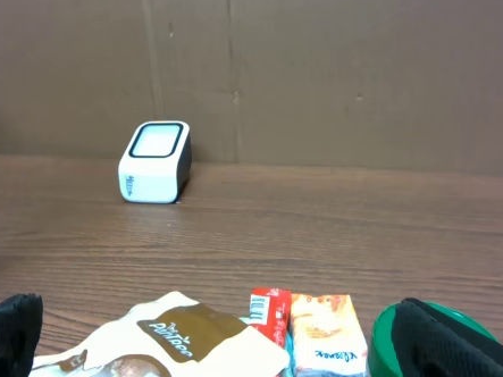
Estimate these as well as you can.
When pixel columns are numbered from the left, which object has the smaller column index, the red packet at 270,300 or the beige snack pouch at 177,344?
the beige snack pouch
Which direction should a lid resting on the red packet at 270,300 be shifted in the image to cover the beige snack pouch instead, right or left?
left
